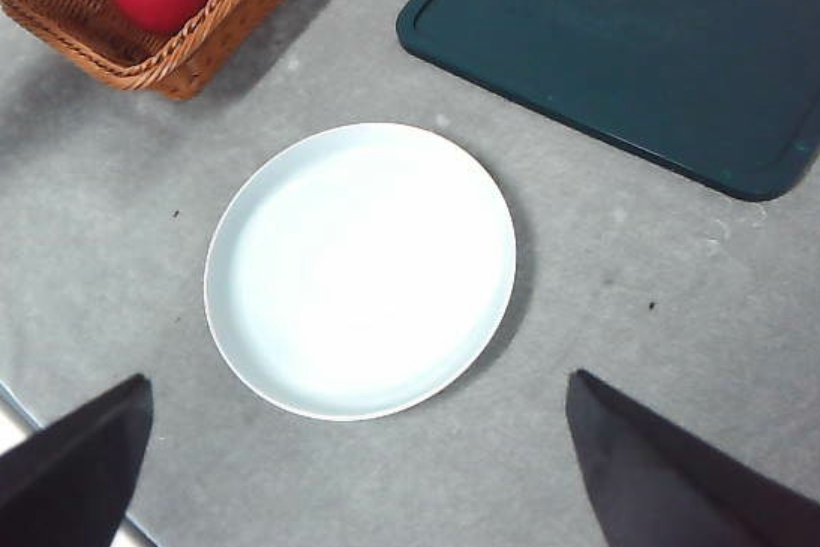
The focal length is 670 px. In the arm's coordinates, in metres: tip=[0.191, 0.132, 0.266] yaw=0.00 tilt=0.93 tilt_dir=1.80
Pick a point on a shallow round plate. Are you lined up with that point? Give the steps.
Shallow round plate: at (360, 272)
Going straight down, the gripper lands at: (500, 541)
Offset right in the picture ≈ -0.067 m
Offset up in the picture ≈ 0.146 m
Picture right, in the arm's axes = (cos(yaw), sin(yaw)) = (cos(0.00), sin(0.00)) = (1.000, 0.000)
Picture up, in the arm's axes = (-sin(yaw), cos(yaw)) = (0.000, 1.000)
Move = offset right · picture right + offset up · picture up = -0.067 · (1.000, 0.000) + 0.146 · (0.000, 1.000) = (-0.067, 0.146) m
New position = tip + move = (0.191, 0.132) + (-0.067, 0.146) = (0.124, 0.278) m
Distance to move = √((-0.067)² + 0.146²) = 0.161 m
Lined up (within 0.02 m)? 0.161 ≥ 0.02, so no
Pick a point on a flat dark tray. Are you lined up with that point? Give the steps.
Flat dark tray: at (625, 32)
Going straight down, the gripper lands at: (500, 541)
Offset right in the picture ≈ 0.107 m
Offset up in the picture ≈ 0.292 m
Picture right, in the arm's axes = (cos(yaw), sin(yaw)) = (cos(0.00), sin(0.00)) = (1.000, 0.000)
Picture up, in the arm's axes = (-sin(yaw), cos(yaw)) = (0.000, 1.000)
Move = offset right · picture right + offset up · picture up = 0.107 · (1.000, 0.000) + 0.292 · (0.000, 1.000) = (0.107, 0.292) m
New position = tip + move = (0.191, 0.132) + (0.107, 0.292) = (0.298, 0.424) m
Distance to move = √(0.107² + 0.292²) = 0.311 m
Lined up (within 0.02 m)? 0.311 ≥ 0.02, so no
